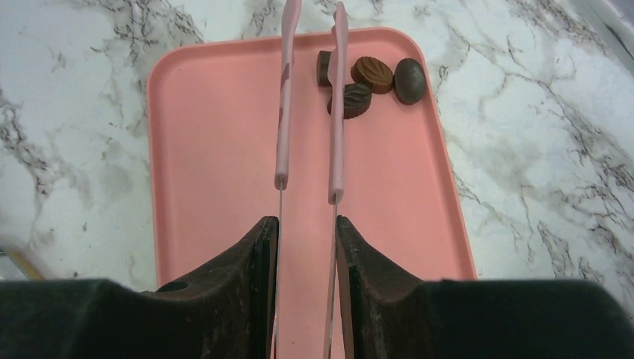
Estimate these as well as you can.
The straight-line distance between the surface at (x=238, y=339) and the surface at (x=347, y=67) is 24.0 cm.
The depth of the surface at (x=238, y=339) is 7.3 cm.
Relative to the camera, the surface at (x=183, y=286) sits at a depth of 7.0 cm.
In the real scene, the surface at (x=183, y=286) and the surface at (x=317, y=69) are separated by 22.9 cm, point to point.
